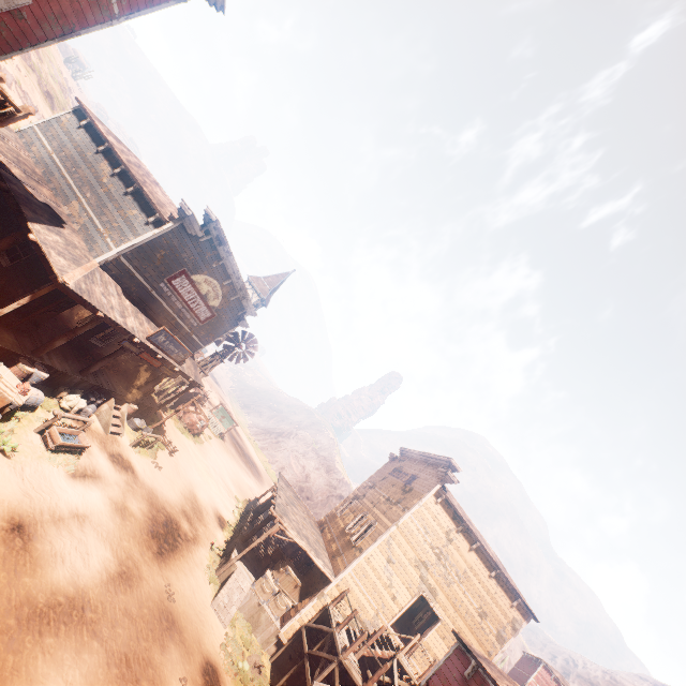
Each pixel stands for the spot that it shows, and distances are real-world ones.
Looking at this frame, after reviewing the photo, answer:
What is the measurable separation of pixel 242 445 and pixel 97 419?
115 ft

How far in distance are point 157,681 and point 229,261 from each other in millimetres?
14934

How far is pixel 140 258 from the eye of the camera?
44.5 feet

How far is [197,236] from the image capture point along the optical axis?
14.5m

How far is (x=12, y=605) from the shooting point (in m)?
7.05

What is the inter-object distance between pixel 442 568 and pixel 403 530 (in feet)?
9.00

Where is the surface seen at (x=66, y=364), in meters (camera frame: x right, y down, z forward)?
(-10.71, 0.85, 13.31)

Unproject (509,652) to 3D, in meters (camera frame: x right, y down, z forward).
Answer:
(29.63, 54.97, 60.97)

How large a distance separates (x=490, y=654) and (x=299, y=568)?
35.0 feet

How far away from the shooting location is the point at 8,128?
14023 millimetres

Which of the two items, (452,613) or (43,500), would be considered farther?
(452,613)

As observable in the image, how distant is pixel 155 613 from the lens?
1072cm

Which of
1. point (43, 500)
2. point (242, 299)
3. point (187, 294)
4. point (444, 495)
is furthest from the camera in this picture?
point (242, 299)

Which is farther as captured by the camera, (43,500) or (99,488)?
(99,488)

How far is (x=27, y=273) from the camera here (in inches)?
478

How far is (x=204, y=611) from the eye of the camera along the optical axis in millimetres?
13195

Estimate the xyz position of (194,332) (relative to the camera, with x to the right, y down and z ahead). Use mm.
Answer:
(-8670, -595, 20031)

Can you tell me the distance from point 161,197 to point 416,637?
72.3ft

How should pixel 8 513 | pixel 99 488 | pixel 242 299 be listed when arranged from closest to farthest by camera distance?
pixel 8 513 < pixel 99 488 < pixel 242 299

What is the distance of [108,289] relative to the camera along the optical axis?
1258 cm

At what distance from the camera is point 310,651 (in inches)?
548

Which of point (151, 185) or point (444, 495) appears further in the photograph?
point (444, 495)

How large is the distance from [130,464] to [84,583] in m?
6.90
